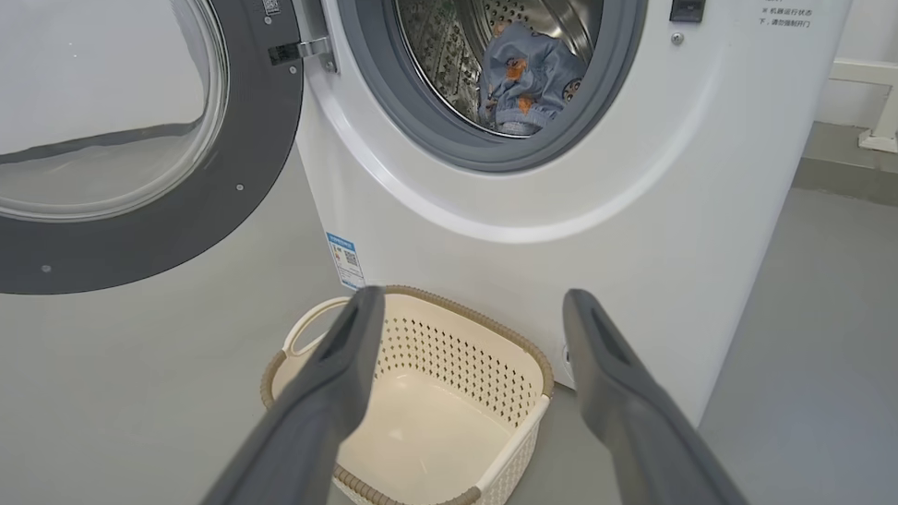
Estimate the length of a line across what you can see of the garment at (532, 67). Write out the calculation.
Physical size ~ 12.1 cm
Endpoints: (488, 117), (557, 40)
Apparent size = sqrt((557 - 488)**2 + (117 - 40)**2) = 103 px
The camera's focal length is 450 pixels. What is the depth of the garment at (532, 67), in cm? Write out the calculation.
Distance = focal length * physical size / apparent size = 450 * 12.1 / 103 = 52.9 cm
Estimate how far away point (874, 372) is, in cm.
55.2
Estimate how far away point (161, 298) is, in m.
0.81
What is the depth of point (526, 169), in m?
0.46
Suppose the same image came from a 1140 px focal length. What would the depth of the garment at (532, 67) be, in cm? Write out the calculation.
Distance = focal length * physical size / apparent size = 1140 * 12.1 / 103 = 133.9 cm
